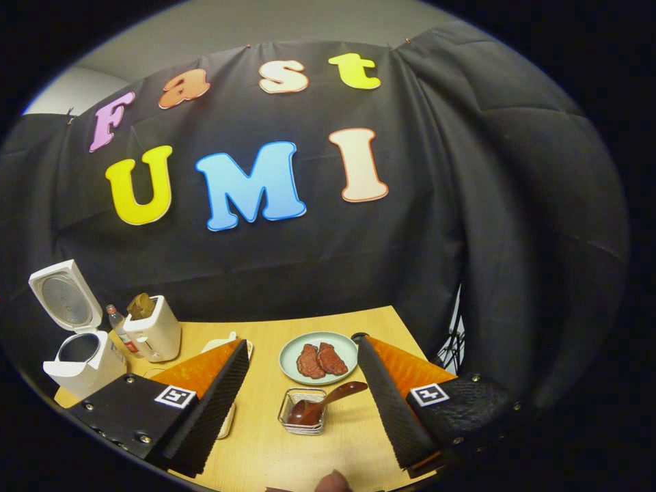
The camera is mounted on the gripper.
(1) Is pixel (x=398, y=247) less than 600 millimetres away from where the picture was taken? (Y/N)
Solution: N
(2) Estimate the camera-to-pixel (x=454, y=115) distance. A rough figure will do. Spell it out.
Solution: five hundred thirty-seven millimetres
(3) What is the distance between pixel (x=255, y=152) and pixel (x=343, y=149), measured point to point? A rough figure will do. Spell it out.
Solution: two hundred ninety-eight millimetres
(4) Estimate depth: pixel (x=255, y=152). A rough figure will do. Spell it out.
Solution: six hundred fifty-five millimetres
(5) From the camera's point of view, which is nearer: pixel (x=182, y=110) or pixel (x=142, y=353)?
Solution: pixel (x=142, y=353)
